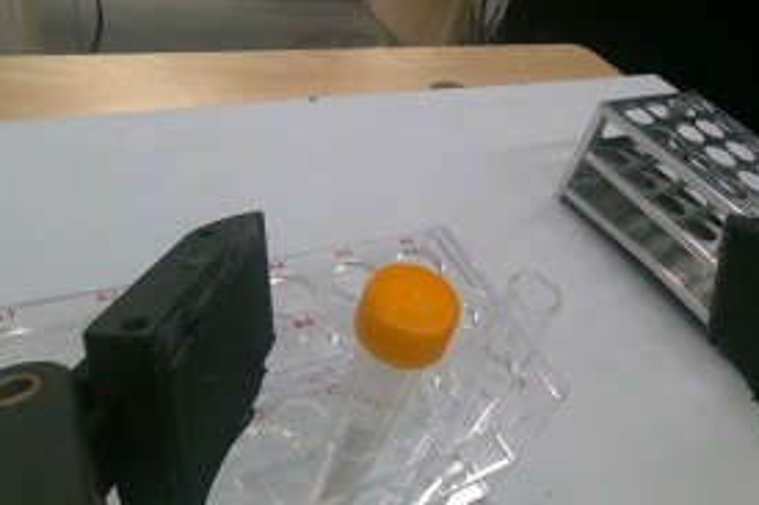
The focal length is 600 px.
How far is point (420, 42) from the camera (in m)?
2.03
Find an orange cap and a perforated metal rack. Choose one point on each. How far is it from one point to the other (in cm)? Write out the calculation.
Orange cap: at (407, 307), depth ≈ 12.3 cm
Perforated metal rack: at (669, 189), depth ≈ 35.6 cm
Gap across the image ≈ 15.4 cm
Depth gap = 35.6 - 12.3 = 23.3 cm
Straight-line distance = sqrt(gap across the image^2 + depth gap^2) = sqrt(15.4^2 + 23.3^2) = 27.9 cm
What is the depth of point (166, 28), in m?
1.77
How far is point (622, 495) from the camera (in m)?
0.25
